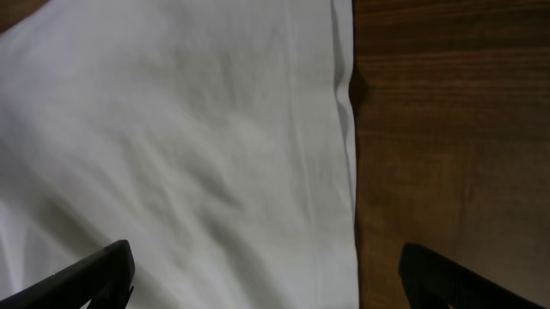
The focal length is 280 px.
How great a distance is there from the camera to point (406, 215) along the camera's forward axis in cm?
15.5

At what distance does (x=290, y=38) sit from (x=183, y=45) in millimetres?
74

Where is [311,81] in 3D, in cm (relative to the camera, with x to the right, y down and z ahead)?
(2.2, -4.1, 15.9)

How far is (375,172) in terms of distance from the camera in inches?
6.15

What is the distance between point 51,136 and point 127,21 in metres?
0.138

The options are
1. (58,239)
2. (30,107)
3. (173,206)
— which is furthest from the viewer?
(58,239)

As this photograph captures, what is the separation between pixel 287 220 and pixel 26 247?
31.4 cm

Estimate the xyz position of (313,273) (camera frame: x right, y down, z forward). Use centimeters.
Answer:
(2.7, 7.9, 18.3)

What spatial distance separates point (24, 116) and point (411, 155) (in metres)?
0.332

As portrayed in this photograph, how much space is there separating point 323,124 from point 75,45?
20.7 centimetres

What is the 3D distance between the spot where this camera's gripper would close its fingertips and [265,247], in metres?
0.102

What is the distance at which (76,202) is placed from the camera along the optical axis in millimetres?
258

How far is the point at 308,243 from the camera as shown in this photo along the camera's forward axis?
0.180 meters

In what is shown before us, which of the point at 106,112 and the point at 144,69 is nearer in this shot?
the point at 144,69

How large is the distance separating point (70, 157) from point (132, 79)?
10.6 centimetres

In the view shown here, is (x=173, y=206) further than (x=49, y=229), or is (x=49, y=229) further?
(x=49, y=229)

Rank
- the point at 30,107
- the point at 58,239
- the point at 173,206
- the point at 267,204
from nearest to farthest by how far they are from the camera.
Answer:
the point at 267,204, the point at 173,206, the point at 30,107, the point at 58,239

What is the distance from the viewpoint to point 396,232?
158 mm

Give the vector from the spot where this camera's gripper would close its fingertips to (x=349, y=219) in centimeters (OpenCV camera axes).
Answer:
(4.6, 0.5, 7.2)

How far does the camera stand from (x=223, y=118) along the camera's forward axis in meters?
0.184

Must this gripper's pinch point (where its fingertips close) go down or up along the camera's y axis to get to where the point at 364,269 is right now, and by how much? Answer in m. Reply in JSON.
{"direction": "down", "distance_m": 0.036}

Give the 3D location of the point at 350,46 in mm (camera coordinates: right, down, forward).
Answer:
(41, -57, 148)

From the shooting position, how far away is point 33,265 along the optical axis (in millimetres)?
308

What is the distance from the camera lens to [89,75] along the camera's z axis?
22.0cm

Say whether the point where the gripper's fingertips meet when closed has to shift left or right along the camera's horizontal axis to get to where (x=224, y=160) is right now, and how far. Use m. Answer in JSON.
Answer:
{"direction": "left", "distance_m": 0.032}

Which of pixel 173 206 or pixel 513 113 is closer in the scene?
pixel 513 113

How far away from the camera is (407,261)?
0.092 metres
